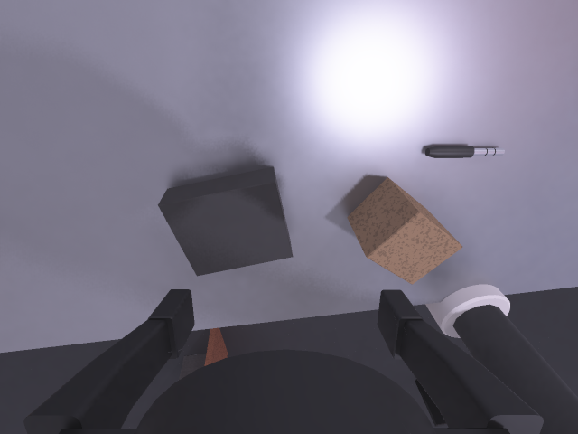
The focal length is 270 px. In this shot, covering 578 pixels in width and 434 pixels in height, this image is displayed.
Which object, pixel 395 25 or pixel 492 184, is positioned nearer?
pixel 395 25

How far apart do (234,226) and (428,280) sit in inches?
9.88

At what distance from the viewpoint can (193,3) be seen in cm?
16.0

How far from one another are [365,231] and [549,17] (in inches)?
7.51

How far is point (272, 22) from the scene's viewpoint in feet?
0.554

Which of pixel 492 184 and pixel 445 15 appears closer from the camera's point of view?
pixel 445 15

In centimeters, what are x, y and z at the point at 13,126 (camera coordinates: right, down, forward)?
(-19.3, -6.4, 18.8)

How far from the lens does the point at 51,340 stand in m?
0.323

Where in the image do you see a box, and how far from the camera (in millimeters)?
(228, 221), 217 millimeters

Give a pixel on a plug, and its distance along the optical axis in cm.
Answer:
[461,152], 22.3 cm

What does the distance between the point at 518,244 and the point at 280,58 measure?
328mm

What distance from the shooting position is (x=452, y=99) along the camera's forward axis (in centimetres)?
20.7

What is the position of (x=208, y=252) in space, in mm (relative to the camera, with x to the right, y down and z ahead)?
(-70, 31, 234)

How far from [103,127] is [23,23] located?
64 mm

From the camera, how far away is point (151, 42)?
16.9 centimetres

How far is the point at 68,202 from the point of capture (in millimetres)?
224

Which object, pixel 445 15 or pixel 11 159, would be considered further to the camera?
pixel 11 159

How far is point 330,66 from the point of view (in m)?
0.186

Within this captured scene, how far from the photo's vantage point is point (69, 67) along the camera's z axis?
0.172 metres
